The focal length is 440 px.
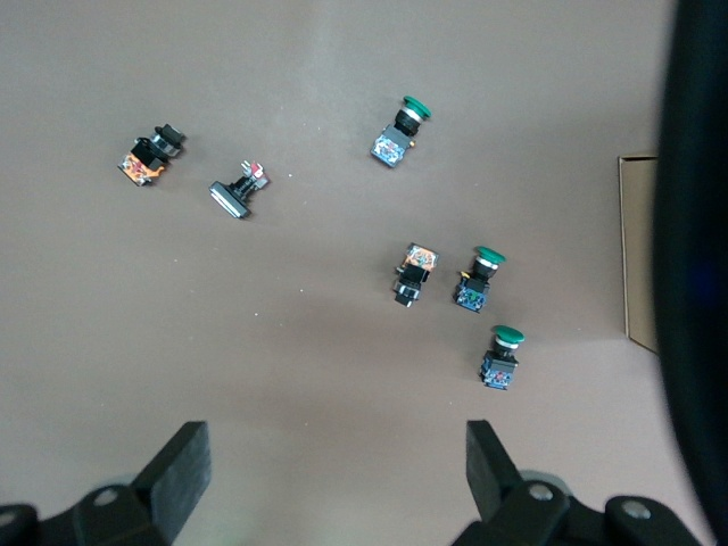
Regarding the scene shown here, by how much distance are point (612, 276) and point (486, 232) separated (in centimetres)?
18.0

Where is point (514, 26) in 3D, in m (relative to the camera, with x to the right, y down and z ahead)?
(0.172, -0.289, 0.507)

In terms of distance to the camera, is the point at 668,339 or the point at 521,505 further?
the point at 668,339

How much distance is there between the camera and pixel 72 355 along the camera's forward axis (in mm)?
575

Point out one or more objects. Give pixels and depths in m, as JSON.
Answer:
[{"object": "green-capped push buttons", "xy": [481, 276], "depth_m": 0.551}]

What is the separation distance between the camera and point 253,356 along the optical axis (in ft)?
1.91

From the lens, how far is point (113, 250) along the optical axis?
54.8cm

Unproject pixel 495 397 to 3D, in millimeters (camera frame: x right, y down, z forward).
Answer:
(177, 169, 603)

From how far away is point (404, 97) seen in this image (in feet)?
1.66

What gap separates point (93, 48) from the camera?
50.0cm

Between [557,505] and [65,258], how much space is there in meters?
0.62

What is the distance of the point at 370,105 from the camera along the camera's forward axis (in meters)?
0.52

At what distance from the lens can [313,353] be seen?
583 millimetres

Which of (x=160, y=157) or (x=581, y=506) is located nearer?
(x=581, y=506)

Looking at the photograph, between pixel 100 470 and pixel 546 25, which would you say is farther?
pixel 100 470

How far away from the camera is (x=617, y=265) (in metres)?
0.57

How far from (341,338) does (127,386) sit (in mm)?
295

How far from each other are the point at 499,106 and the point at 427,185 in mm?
127
